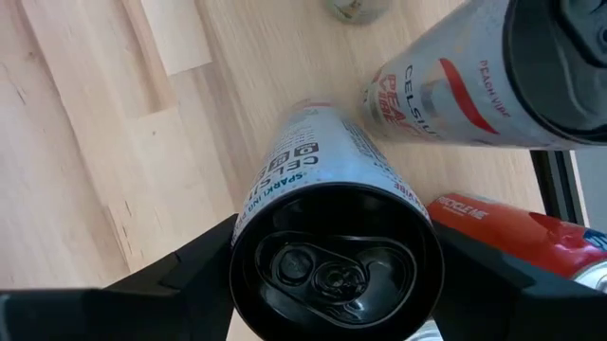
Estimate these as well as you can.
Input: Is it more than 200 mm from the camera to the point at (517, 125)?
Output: no
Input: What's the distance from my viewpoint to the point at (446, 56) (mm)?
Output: I'd estimate 97 mm.
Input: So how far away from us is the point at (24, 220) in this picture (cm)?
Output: It's 27.3 cm away.
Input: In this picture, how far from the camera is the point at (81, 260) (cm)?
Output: It's 27.9 cm away.
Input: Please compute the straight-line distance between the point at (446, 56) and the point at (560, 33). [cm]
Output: Best guess: 2.8 cm.
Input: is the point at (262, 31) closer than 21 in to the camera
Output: yes
